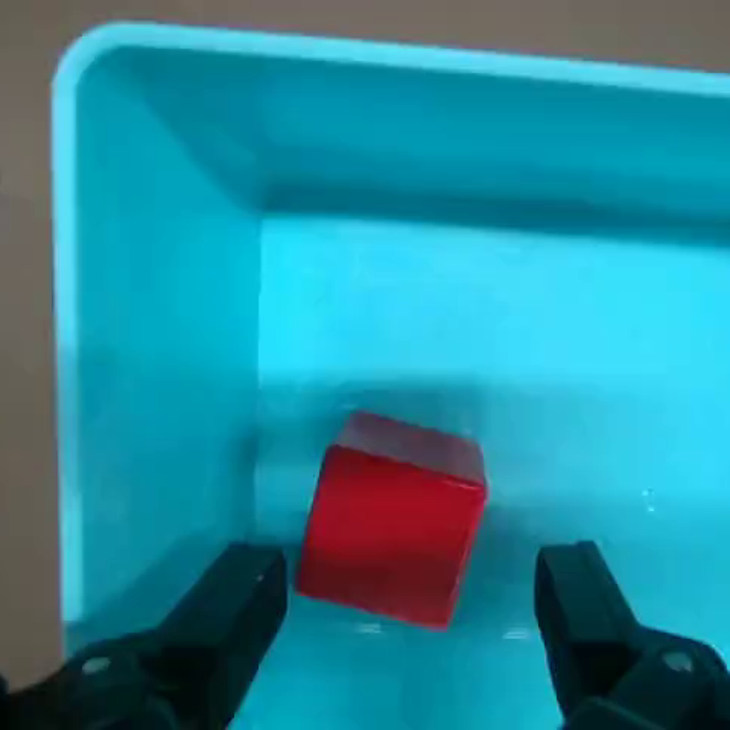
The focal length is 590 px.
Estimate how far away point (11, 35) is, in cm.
20.0
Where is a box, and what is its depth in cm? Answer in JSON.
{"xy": [157, 304], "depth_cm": 14.5}
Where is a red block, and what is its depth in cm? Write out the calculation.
Position in the image: (393, 517)
Edges: (314, 497), (474, 540)
Apparent span = √((474 − 314)² + (540 − 497)²) = 166 px
Physical span ≈ 4.9 cm
Depth = focal length × physical span ÷ apparent span = 590 × 4.9 ÷ 166 = 17.4 cm
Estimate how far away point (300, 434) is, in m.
0.22
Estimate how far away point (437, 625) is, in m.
0.18
